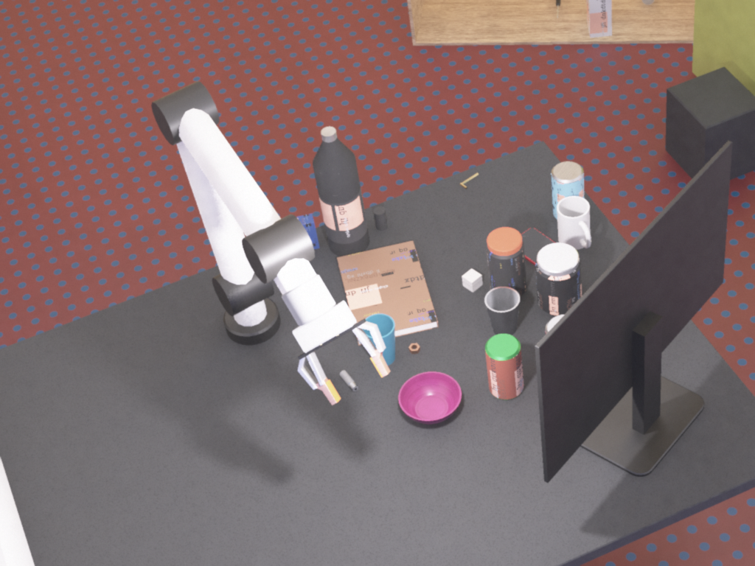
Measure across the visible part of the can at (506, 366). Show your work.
Physical span ≈ 6.4 cm
Endpoints: (487, 368), (521, 365)
Span in the image = sqrt((521 - 487)^2 + (368 - 365)^2) = 34 px
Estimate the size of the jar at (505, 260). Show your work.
Physical span ≈ 11.7 cm
Endpoints: (503, 228), (507, 286)
Span in the image = sqrt((507 - 503)^2 + (286 - 228)^2) = 58 px
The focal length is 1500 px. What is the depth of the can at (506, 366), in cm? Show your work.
Distance = focal length * physical span / span in the image = 1500 * 6.4 / 34 = 282.4 cm
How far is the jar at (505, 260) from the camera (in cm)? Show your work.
Distance = focal length * physical span / span in the image = 1500 * 11.7 / 58 = 302.6 cm
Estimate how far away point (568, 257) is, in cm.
290.5
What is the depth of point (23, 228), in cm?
437.6
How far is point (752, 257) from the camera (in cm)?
394.7
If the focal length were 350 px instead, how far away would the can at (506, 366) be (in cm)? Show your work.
Distance = focal length * physical span / span in the image = 350 * 6.4 / 34 = 65.9 cm
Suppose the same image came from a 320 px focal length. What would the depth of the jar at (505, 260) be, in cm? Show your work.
Distance = focal length * physical span / span in the image = 320 * 11.7 / 58 = 64.6 cm
